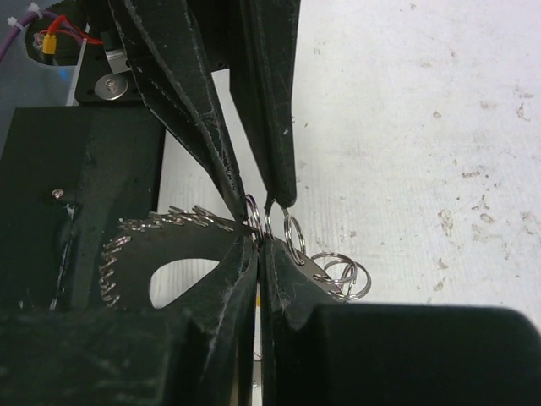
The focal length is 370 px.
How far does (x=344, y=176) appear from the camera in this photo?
302 mm

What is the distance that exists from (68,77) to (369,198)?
0.979 feet

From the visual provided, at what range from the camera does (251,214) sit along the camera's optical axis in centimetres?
14.9

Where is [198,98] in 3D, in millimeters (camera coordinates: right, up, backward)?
(-25, 35, -124)

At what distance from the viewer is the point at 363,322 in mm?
34

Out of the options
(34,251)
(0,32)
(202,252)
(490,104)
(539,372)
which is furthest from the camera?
(0,32)

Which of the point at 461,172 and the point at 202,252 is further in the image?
the point at 461,172

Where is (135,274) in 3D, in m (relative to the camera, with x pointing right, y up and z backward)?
(-0.060, -0.032, -0.162)

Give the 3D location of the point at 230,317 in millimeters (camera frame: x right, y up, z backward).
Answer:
(-8, -23, -72)

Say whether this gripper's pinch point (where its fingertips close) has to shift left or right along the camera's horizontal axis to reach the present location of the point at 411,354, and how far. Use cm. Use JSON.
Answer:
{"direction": "right", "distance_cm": 1.7}

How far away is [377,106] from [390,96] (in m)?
0.018

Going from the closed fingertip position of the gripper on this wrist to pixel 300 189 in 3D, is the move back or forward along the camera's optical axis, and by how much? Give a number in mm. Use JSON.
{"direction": "forward", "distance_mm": 148}

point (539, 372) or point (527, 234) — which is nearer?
point (539, 372)

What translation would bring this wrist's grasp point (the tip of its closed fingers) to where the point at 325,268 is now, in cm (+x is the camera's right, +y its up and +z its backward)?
(4.5, -3.0, -11.8)

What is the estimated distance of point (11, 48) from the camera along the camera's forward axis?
0.357m

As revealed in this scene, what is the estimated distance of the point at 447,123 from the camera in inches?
12.71

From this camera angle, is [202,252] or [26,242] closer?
[202,252]

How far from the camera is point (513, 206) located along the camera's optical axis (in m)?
0.291

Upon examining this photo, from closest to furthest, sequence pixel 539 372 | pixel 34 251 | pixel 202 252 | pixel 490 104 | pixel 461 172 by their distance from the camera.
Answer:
pixel 539 372
pixel 202 252
pixel 34 251
pixel 461 172
pixel 490 104

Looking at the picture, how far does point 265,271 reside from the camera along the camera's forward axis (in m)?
0.113

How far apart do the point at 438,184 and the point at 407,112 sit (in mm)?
72

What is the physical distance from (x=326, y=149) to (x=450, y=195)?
0.106m

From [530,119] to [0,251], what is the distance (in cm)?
45.4

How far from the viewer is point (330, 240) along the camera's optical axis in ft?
0.919

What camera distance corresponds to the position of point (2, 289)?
26.4 cm

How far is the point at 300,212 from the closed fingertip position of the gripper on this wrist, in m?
0.143

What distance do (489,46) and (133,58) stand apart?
14.04 inches
